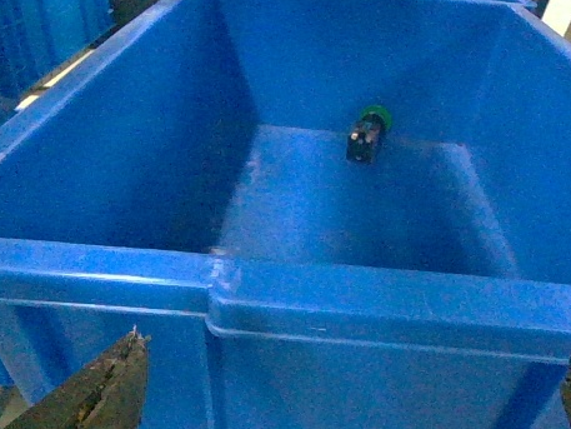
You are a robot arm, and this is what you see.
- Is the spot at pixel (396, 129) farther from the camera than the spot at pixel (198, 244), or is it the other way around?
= spot at pixel (396, 129)
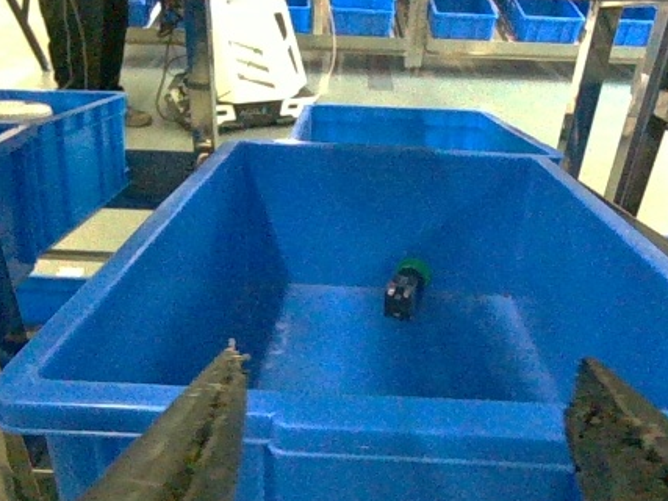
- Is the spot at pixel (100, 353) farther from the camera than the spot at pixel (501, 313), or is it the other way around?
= spot at pixel (501, 313)
